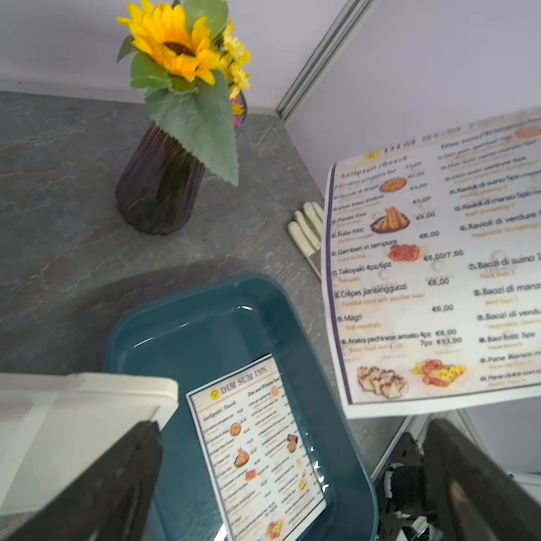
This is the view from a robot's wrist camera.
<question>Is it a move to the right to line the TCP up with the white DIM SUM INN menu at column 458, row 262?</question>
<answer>yes</answer>
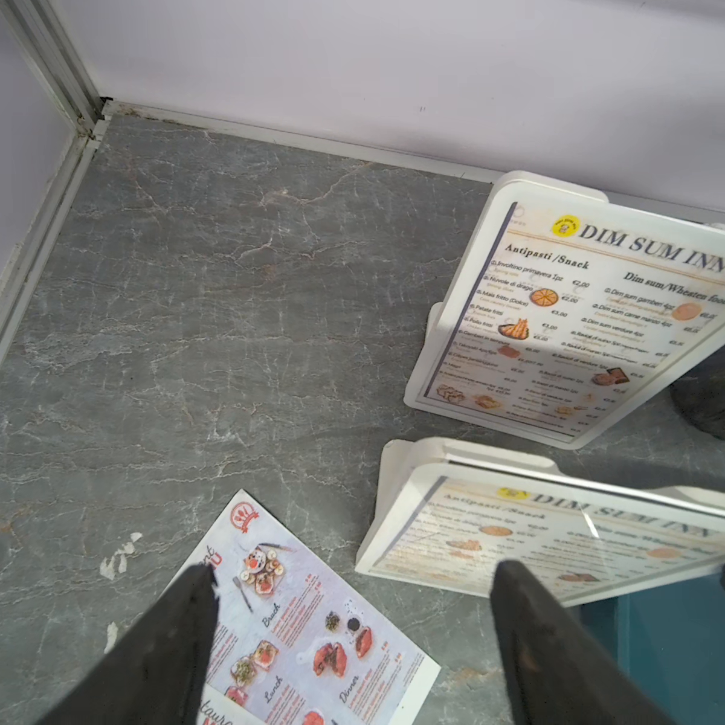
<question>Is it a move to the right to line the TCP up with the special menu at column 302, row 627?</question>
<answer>no</answer>
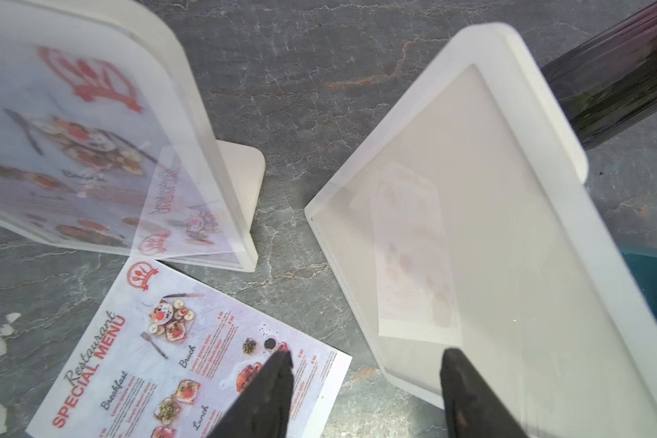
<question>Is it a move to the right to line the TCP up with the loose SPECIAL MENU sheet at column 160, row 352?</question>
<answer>no</answer>
